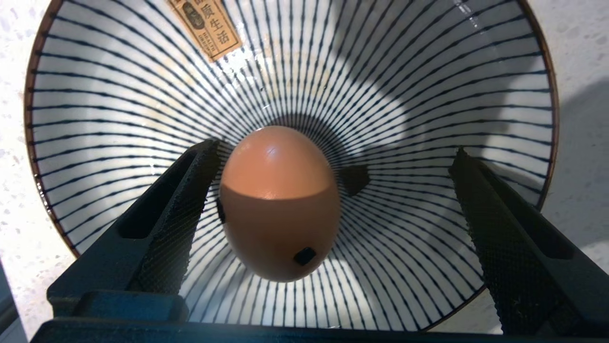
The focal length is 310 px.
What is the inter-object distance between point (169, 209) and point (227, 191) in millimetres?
19

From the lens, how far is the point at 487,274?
9.8 cm

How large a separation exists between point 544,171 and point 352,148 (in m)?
0.072

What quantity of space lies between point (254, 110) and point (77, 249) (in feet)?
0.295

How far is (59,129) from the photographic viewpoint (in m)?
0.107

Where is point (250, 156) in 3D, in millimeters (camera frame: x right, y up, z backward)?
(-18, 5, -100)

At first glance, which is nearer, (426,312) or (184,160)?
(184,160)

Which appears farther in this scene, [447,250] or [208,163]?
[447,250]

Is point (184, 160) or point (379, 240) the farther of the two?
point (379, 240)

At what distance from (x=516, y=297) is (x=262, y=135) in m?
0.089

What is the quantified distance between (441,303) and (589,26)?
0.410 feet

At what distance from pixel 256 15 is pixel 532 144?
11.0 centimetres

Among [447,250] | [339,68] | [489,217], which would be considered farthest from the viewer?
[447,250]

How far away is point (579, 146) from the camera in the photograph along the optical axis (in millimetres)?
137

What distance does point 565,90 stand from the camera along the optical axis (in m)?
0.127

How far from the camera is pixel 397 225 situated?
0.147 metres

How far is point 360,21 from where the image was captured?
4.26 inches

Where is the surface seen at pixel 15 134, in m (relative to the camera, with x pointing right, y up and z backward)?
(-0.128, 0.017, -0.135)

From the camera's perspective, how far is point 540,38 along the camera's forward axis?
0.096m

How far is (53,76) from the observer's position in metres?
0.097

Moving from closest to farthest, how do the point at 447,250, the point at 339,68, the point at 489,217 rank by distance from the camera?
the point at 489,217 → the point at 339,68 → the point at 447,250

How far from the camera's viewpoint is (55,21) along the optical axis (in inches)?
3.48

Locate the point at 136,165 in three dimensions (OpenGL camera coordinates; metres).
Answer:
(-0.071, 0.003, -0.128)
